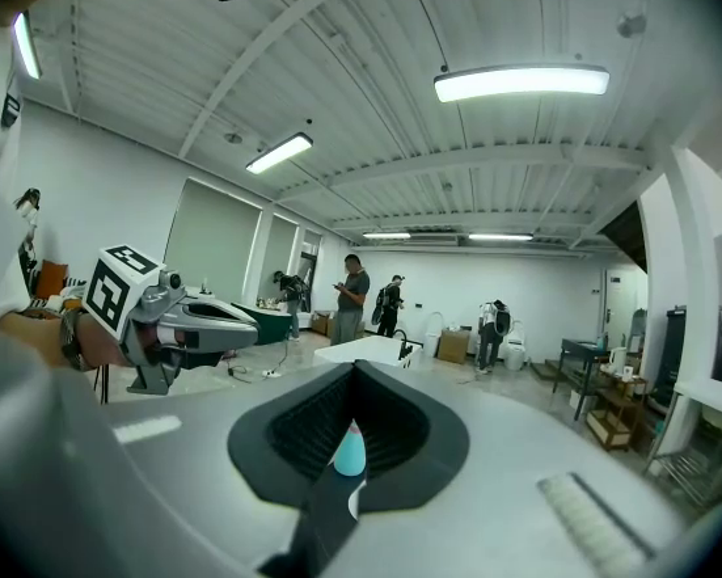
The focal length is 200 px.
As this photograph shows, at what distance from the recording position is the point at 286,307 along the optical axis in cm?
395.0

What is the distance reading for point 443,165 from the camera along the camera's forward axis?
1901mm

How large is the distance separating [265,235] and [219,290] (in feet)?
4.778

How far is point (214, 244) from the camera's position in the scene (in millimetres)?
3091

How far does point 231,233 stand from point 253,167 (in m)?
1.723

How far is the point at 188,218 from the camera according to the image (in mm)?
2589

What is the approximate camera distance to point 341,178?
8.807 ft

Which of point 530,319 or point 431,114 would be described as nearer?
point 431,114

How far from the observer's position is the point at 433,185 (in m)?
2.664

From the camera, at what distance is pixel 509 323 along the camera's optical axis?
309.7cm

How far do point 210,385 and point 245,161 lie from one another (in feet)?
10.440

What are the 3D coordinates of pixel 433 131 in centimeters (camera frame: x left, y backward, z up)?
(-77.0, -162.8, 162.4)

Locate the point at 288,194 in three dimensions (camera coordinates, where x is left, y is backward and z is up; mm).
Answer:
(1383, -3380, 1787)

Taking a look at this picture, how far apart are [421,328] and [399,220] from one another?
2782mm

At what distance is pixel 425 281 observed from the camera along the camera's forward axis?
16.723 feet

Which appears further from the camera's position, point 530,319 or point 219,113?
point 530,319

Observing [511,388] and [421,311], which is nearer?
[511,388]
